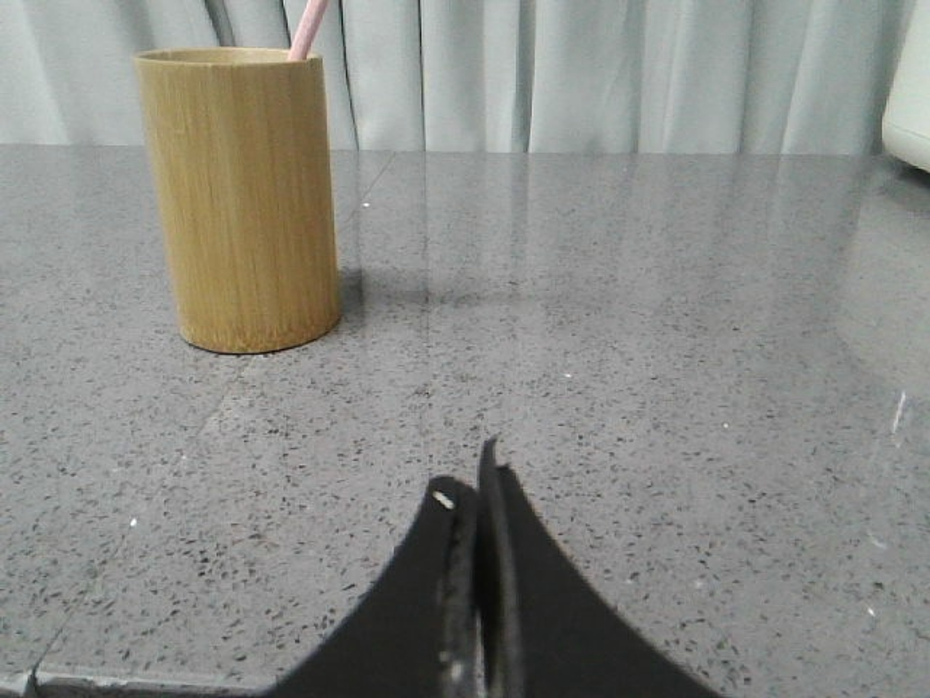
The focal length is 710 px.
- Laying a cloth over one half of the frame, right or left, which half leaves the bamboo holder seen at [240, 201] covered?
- Left.
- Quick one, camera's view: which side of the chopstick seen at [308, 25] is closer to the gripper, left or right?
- Right.
